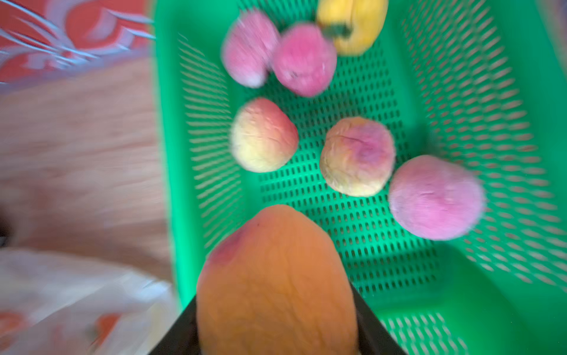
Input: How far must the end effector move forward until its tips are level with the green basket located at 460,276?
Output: 6 centimeters along the approach axis.
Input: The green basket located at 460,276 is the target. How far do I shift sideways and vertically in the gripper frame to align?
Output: It's 17 centimeters right and 7 centimeters down.
